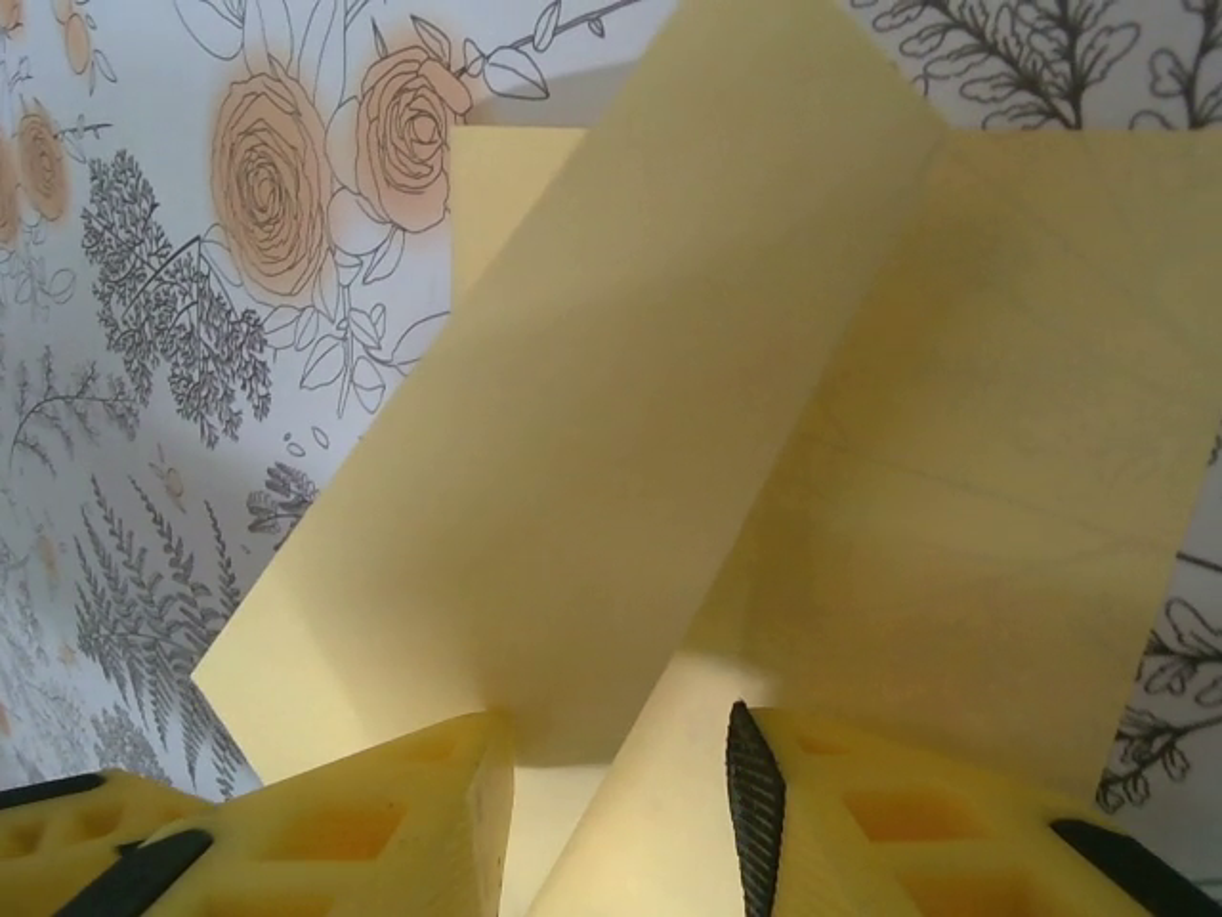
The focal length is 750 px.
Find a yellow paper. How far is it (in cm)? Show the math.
Location: (516, 549)
Edges: (445, 331), (747, 506)
Span in pixels = sqrt((747 - 445)^2 + (506 - 331)^2) = 349 px
True span: about 3.8 cm
Depth = focal length * true span / span in pixels = 750 * 3.8 / 349 = 8.2 cm
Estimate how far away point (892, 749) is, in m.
0.076
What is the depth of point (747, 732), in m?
0.083
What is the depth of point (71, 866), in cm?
14.0
